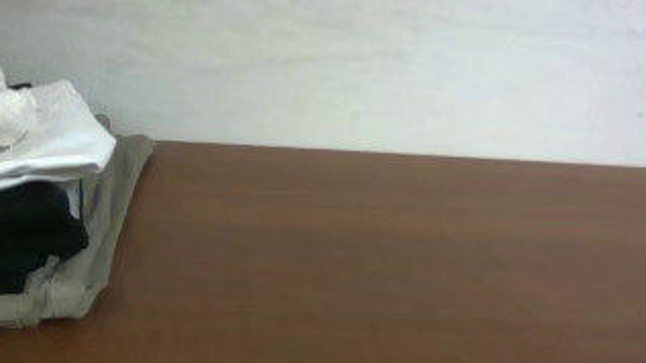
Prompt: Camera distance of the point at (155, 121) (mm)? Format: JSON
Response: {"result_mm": 615}

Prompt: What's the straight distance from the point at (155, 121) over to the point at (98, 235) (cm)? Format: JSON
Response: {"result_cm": 21.1}

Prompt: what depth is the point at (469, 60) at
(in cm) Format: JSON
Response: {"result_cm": 63.6}

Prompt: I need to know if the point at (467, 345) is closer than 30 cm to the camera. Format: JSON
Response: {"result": false}

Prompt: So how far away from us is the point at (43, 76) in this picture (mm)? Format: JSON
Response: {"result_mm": 579}

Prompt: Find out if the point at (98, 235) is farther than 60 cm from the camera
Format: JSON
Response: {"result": false}

